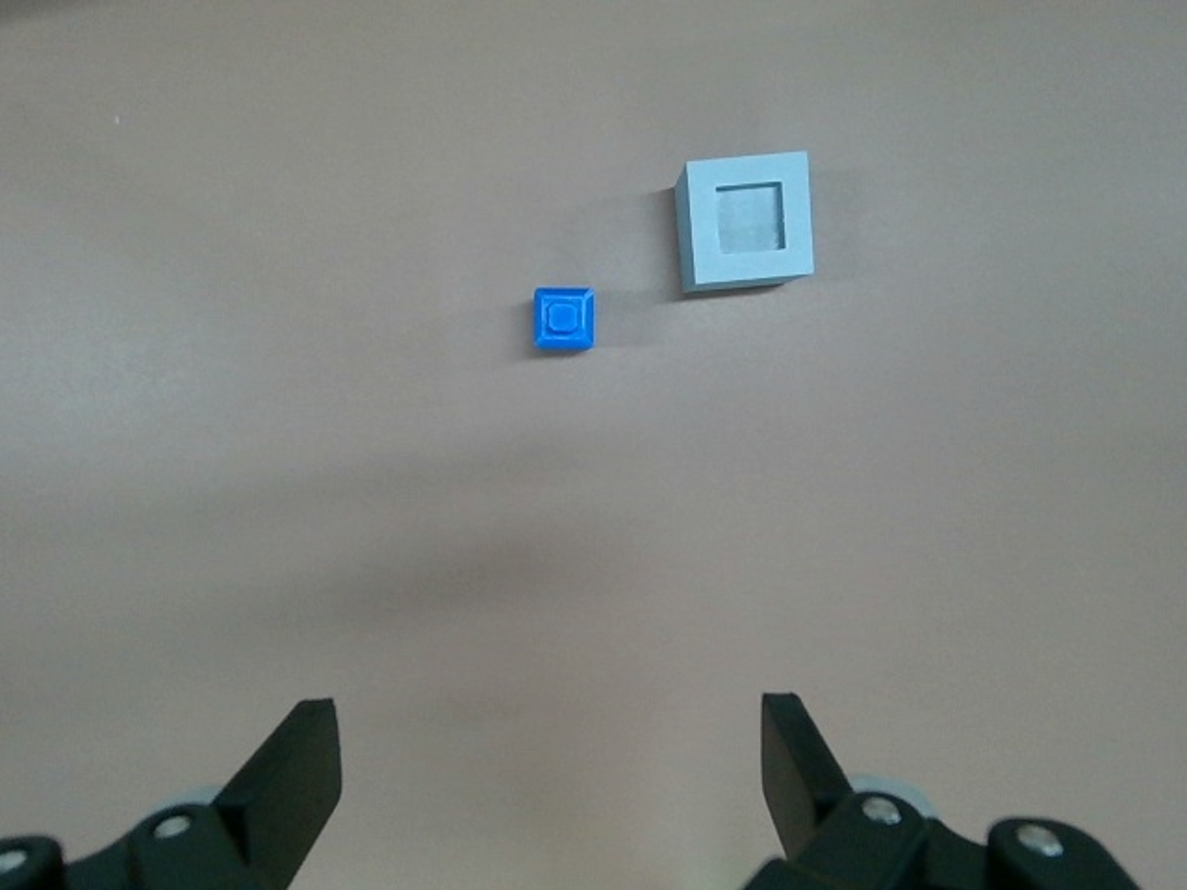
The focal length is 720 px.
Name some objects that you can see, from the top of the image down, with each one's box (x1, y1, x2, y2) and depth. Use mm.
light blue square block: [675, 152, 814, 293], 539 mm
blue cube: [534, 287, 595, 350], 541 mm

